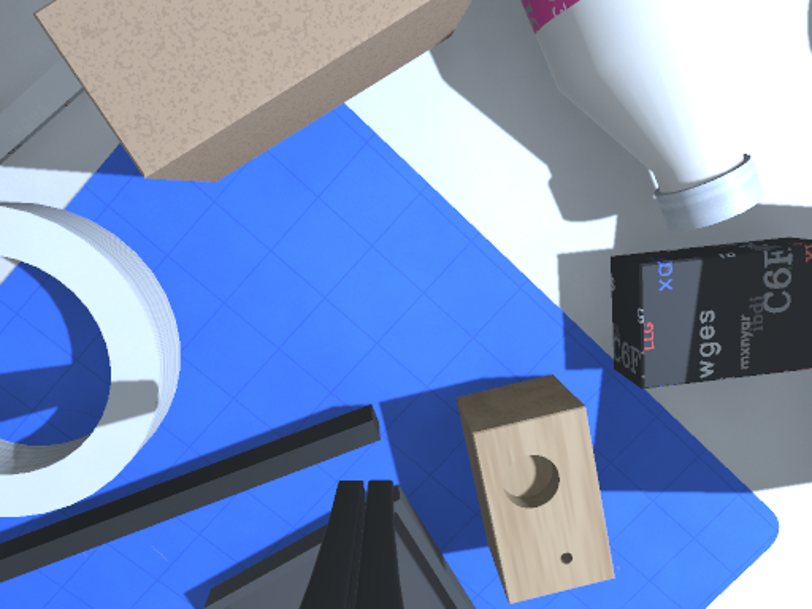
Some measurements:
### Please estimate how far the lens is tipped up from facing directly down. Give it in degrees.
11 deg

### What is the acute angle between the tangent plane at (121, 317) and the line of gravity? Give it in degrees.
90 deg

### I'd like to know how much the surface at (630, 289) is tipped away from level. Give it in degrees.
90 deg

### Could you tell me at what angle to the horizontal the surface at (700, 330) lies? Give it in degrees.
0 deg

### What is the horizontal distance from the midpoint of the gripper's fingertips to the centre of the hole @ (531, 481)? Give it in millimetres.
65 millimeters

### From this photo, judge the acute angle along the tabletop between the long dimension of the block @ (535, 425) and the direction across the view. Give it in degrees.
77 deg

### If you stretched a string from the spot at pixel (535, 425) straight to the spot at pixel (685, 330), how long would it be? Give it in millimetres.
64 millimeters

